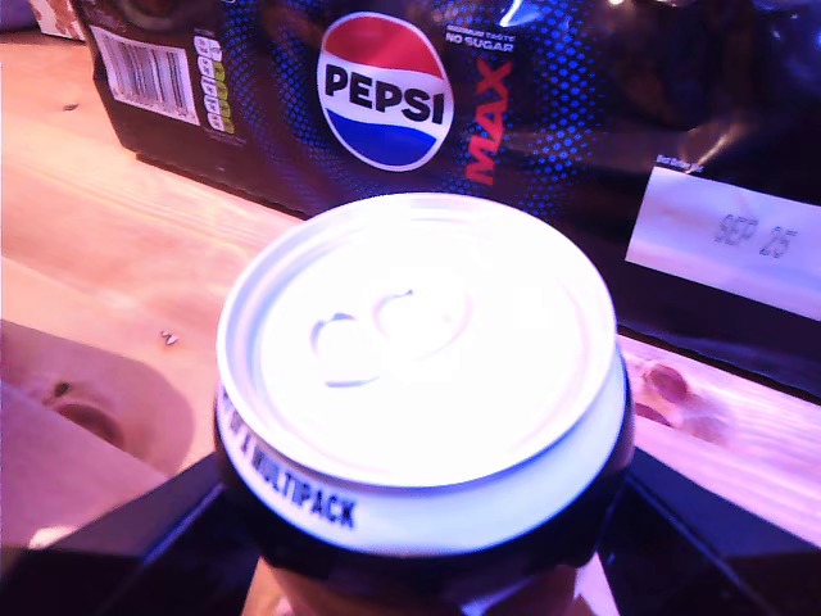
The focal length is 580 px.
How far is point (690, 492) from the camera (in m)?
0.094
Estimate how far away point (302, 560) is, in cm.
7.2
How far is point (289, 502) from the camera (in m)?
0.069
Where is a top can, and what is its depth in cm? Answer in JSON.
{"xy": [417, 340], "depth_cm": 7.8}
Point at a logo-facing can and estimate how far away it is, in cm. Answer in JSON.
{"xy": [426, 413], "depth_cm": 7.0}
